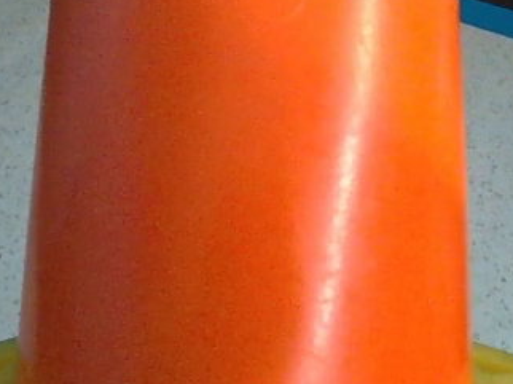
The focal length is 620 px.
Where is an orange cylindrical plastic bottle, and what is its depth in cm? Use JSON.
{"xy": [241, 160], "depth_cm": 5.6}
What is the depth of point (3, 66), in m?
0.504
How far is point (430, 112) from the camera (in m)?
0.064
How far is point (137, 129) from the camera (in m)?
0.058
